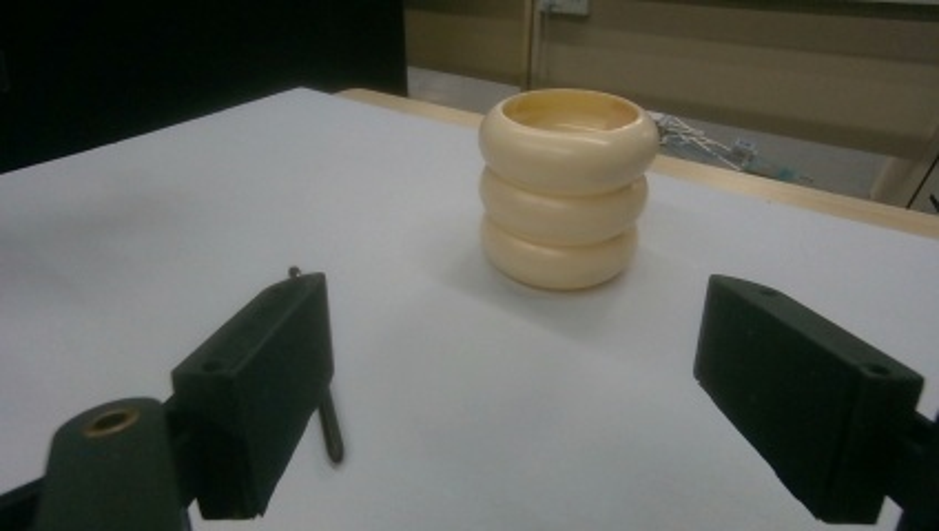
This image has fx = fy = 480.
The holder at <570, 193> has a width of 0.097 m.
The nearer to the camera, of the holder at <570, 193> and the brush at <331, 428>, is the brush.
